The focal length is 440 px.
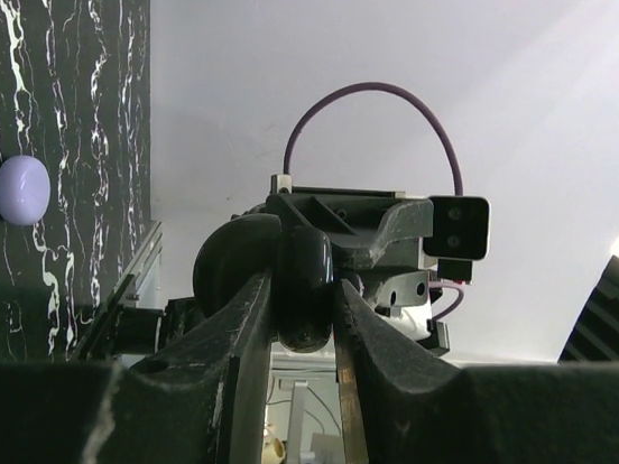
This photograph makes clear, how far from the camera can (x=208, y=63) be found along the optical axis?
71.1cm

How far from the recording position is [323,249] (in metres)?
0.142

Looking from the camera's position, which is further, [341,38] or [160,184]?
[160,184]

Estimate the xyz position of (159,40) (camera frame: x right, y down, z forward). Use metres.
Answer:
(-0.238, -0.304, 0.688)

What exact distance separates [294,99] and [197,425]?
28.97 inches

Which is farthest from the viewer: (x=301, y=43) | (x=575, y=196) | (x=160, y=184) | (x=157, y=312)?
(x=575, y=196)

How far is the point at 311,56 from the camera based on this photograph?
721 millimetres

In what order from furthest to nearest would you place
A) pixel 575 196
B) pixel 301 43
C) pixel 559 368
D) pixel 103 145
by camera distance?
1. pixel 575 196
2. pixel 301 43
3. pixel 103 145
4. pixel 559 368

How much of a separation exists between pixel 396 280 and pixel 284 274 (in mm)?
116

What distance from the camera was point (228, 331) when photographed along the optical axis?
92mm

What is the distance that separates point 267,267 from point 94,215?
1.335ft

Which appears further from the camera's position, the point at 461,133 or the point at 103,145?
the point at 461,133

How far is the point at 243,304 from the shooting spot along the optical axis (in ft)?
0.371

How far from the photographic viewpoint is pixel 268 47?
71.1 centimetres

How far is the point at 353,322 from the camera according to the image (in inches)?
4.12

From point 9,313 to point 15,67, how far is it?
0.585 ft

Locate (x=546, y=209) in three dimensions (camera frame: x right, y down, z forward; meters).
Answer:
(0.465, -0.045, 0.858)

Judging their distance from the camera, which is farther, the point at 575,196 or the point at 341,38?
the point at 575,196

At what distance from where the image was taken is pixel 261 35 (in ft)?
2.304

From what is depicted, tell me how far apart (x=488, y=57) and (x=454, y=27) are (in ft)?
0.260

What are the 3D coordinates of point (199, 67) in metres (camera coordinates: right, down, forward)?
(-0.181, -0.269, 0.712)

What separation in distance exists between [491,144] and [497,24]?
0.201m

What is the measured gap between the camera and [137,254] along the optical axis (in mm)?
693
